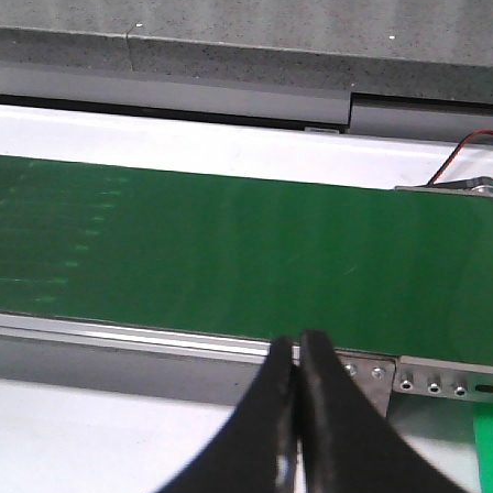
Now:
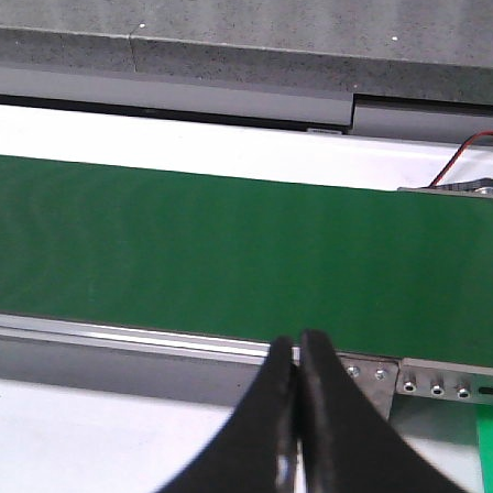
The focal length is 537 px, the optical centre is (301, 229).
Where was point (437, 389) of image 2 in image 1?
[434, 387]
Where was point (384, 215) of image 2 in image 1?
[381, 213]
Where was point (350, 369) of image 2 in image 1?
[347, 367]
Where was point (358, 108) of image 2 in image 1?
[355, 107]
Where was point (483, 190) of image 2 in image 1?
[480, 189]
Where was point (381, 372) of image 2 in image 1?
[378, 370]
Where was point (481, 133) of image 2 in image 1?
[478, 132]
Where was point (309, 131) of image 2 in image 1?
[307, 130]
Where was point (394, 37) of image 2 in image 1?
[391, 36]
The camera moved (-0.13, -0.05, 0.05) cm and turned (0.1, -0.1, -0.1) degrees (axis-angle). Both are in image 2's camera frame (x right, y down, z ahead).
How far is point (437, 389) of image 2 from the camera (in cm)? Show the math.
Same point in image 1: (434, 387)
Lens distortion: small
With the camera's turn undone = (434, 387) rotated by (-0.1, 0.1, 0.1) degrees = (435, 388)
Parallax in x = 435 - 437 = -2 px, too small to triangulate
Estimated depth ~ 29.2 cm
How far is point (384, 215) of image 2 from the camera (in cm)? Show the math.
Same point in image 1: (381, 213)
Lens distortion: small
With the camera's turn undone = (381, 213) rotated by (-0.1, 0.1, 0.1) degrees = (382, 214)
Parallax in x = 382 - 384 = -2 px, too small to triangulate
Estimated depth ~ 36.3 cm
